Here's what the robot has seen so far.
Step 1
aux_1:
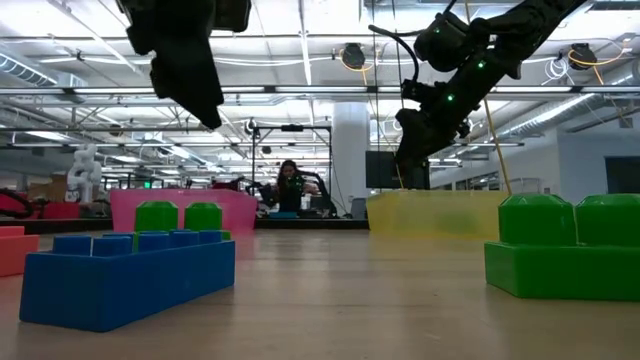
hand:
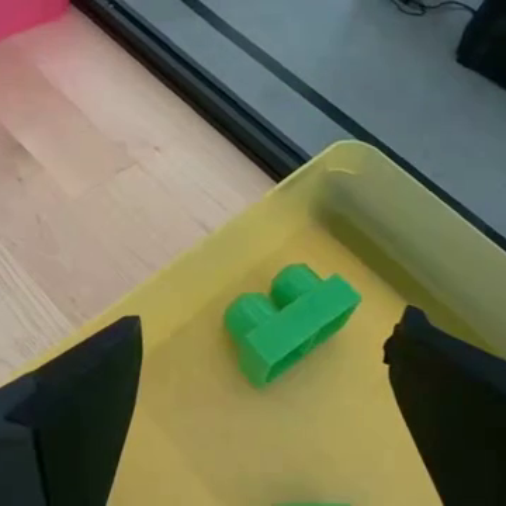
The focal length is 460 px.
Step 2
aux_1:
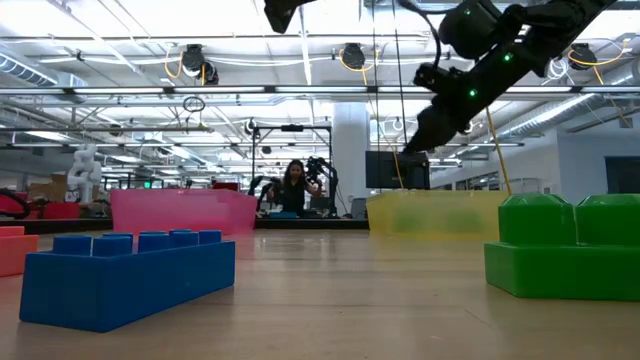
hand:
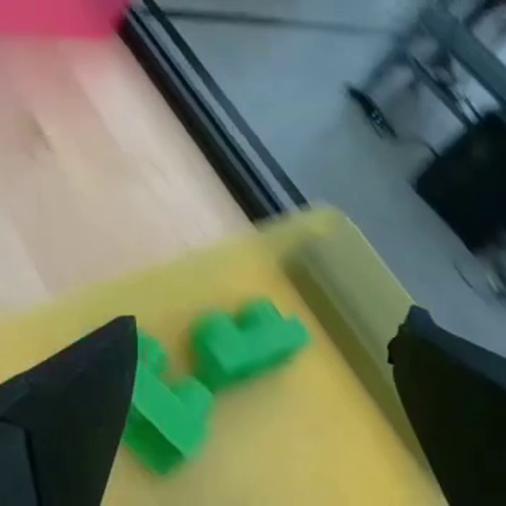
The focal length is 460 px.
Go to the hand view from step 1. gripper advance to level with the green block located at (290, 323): 83 mm
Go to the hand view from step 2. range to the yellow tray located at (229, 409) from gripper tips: 147 mm
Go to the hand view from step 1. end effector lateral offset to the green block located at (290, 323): right 21 mm
